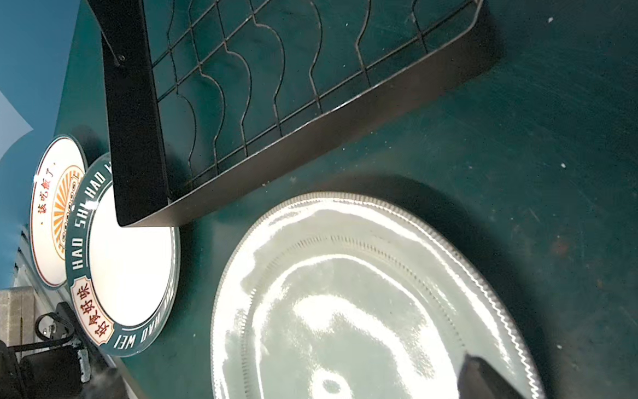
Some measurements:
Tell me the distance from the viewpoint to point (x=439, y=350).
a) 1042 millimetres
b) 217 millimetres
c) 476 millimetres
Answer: b
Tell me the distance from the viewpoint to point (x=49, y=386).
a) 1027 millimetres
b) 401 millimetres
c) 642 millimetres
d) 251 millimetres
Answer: b
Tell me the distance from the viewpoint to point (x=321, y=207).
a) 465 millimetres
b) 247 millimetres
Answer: b
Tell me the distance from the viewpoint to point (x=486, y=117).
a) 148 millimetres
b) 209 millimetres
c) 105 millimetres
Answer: b
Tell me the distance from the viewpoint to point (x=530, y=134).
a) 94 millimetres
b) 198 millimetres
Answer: b
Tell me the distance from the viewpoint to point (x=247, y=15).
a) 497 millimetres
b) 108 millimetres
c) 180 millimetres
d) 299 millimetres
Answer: d
